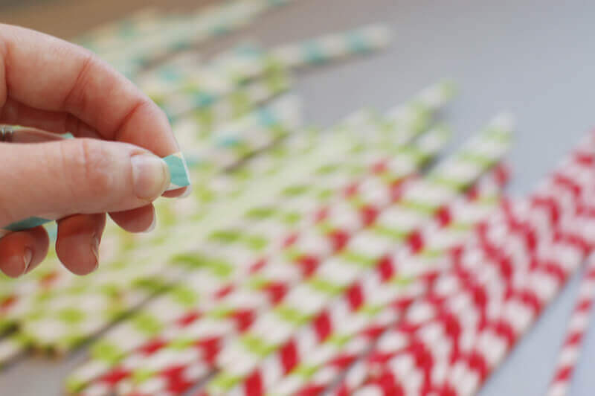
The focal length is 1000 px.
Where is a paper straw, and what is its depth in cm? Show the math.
Position in the image: (264, 62)
Edges: (143, 88), (389, 35)
Apparent size = √((389 − 143)² + (88 − 35)²) = 252 px
True size ≈ 9.5 cm
Distance from the camera = focal length × true size / apparent size = 1000 × 9.5 / 252 = 37.7 cm
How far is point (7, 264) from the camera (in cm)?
19.0
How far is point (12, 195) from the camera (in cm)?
16.2
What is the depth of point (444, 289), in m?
0.24
